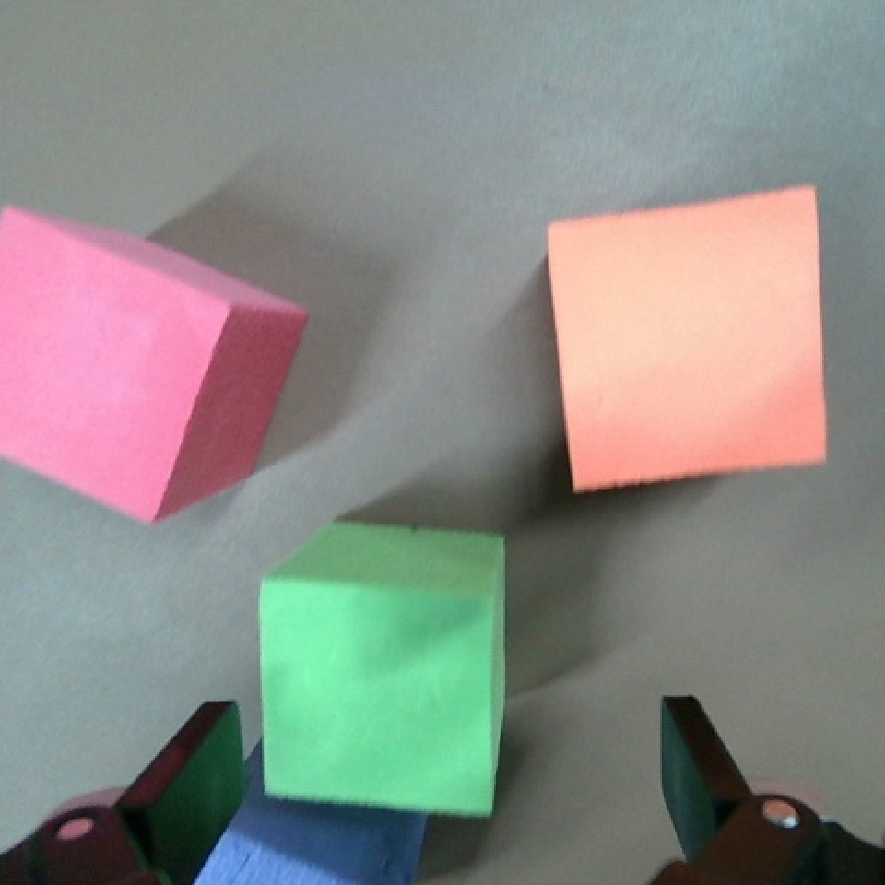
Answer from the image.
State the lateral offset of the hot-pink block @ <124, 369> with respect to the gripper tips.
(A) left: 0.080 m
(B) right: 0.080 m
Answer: A
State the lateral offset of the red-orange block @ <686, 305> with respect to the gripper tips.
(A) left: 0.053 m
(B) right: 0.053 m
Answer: B
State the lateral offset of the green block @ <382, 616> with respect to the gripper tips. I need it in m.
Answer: Left: 0.018 m.
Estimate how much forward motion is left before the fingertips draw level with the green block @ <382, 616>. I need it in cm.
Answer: 1.5 cm.
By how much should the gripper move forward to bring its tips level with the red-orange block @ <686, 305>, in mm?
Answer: 8 mm.
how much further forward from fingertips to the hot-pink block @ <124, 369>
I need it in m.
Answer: 0.017 m.
